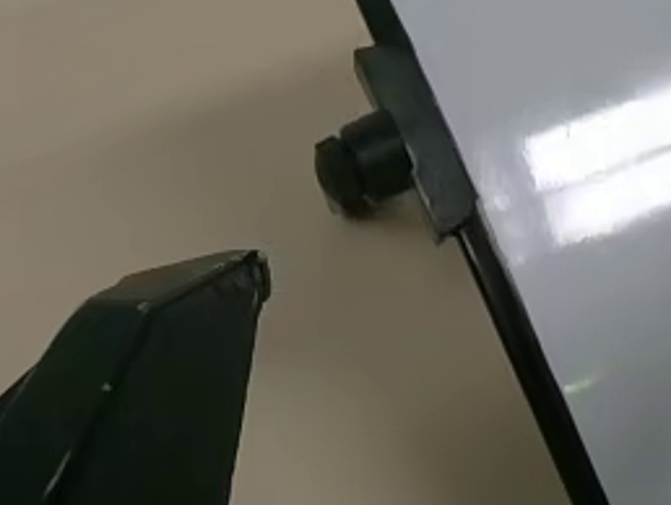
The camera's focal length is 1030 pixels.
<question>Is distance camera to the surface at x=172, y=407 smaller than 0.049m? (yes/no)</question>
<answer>no</answer>
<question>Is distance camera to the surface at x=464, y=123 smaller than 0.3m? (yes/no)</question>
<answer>yes</answer>
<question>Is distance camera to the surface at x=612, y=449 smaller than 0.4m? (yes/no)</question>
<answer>yes</answer>
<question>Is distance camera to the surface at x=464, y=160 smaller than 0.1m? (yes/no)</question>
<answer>no</answer>
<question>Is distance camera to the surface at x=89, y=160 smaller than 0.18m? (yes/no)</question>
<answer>no</answer>
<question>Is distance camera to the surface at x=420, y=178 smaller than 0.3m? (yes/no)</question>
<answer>yes</answer>
